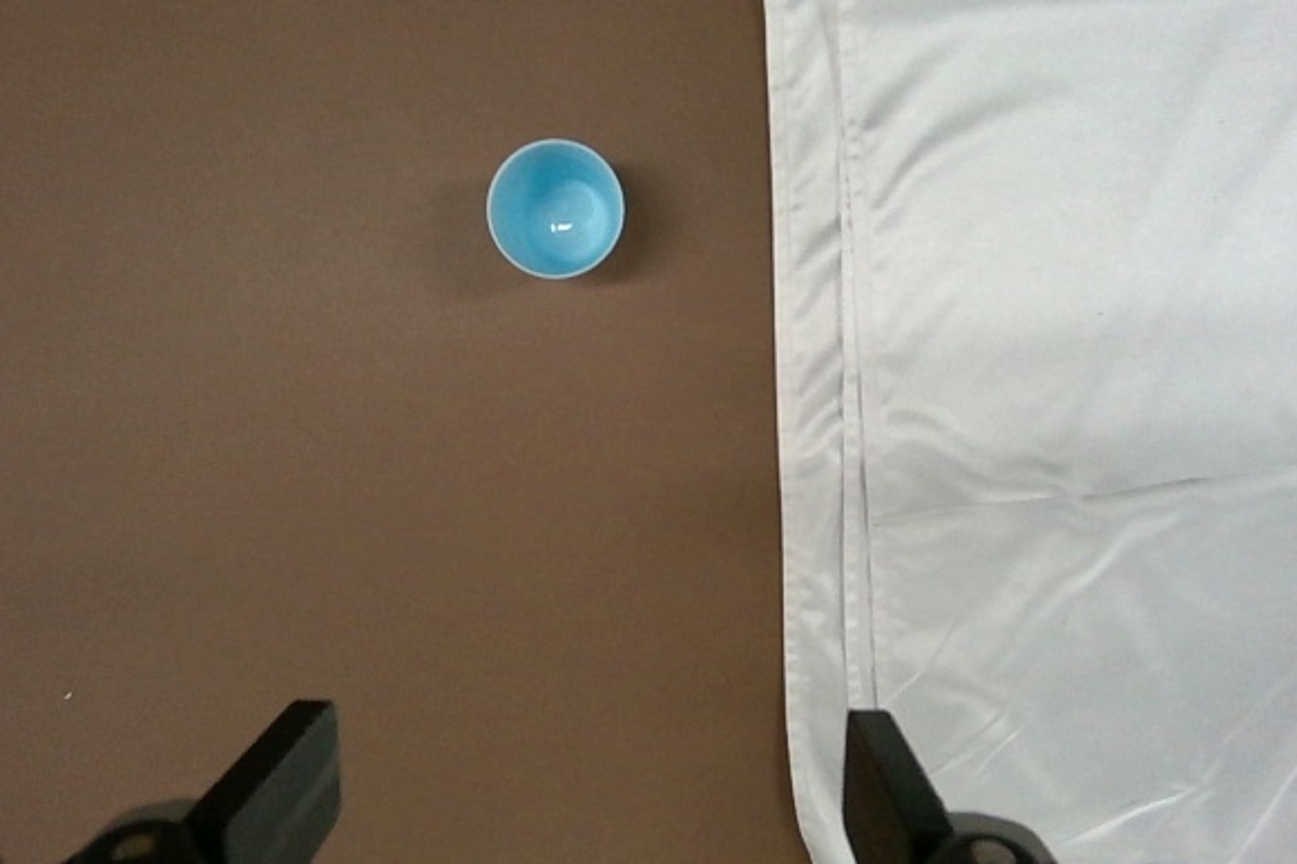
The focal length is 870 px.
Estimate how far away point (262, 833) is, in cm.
12.2
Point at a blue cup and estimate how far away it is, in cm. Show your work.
Position in the image: (554, 208)
Edge pixels: (556, 139), (556, 277)
Size in pixels = 277 − 139 = 138 px
Physical size ≈ 8.5 cm
Distance from the camera = focal length × physical size ÷ size in pixels = 870 × 8.5 ÷ 138 = 53.6 cm
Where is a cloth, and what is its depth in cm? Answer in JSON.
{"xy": [1086, 391], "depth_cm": 57.5}
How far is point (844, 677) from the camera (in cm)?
60.5
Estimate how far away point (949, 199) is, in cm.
55.8
